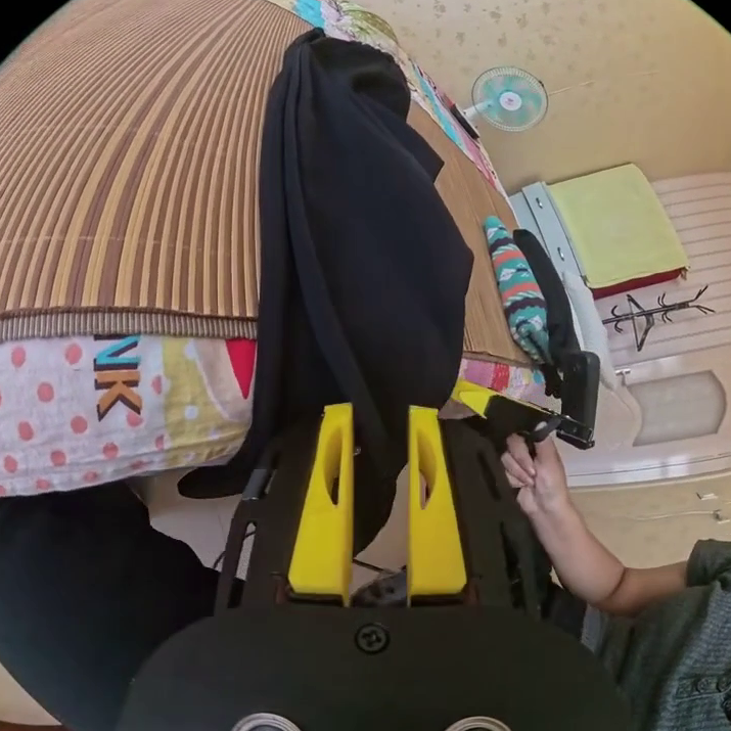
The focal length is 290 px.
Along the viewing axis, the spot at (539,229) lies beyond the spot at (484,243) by 1545 mm.
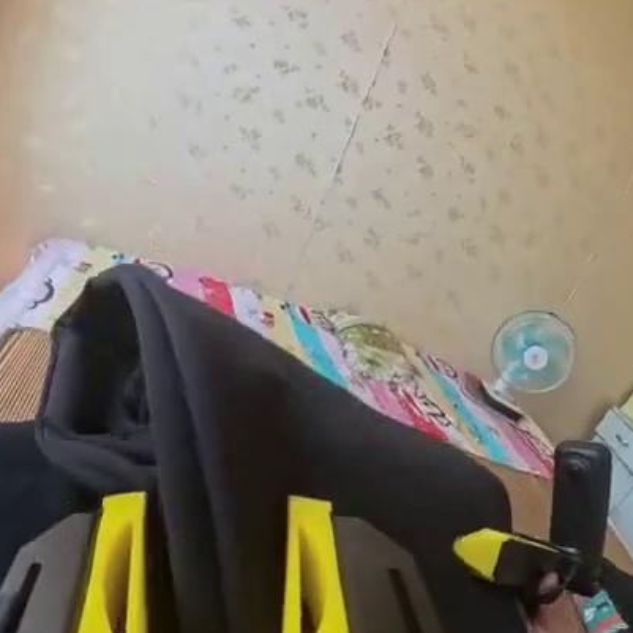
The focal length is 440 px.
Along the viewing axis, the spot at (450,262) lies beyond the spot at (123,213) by 541 mm.
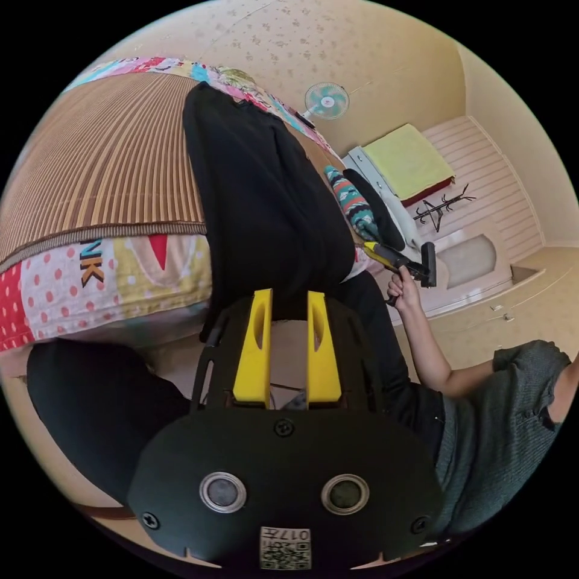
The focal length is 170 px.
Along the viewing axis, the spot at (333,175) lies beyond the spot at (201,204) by 564 mm.
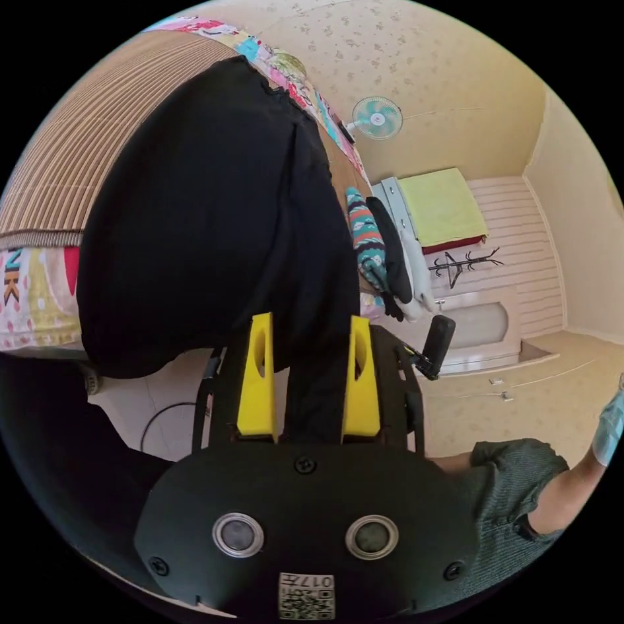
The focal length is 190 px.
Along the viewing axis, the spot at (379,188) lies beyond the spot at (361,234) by 1745 mm.
